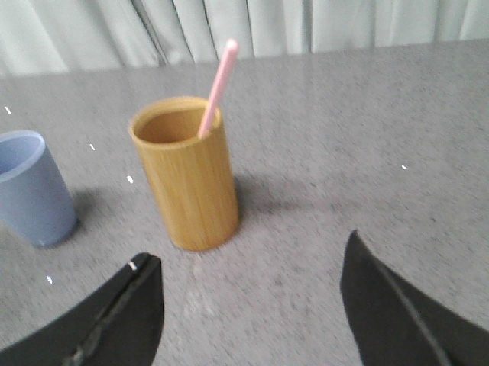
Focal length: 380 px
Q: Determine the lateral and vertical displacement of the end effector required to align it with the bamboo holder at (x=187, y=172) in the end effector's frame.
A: left by 0.051 metres / down by 0.039 metres
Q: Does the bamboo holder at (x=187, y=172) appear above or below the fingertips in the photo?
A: above
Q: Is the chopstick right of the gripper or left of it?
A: left
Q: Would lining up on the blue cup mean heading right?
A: no
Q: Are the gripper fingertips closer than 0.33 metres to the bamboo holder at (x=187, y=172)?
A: yes
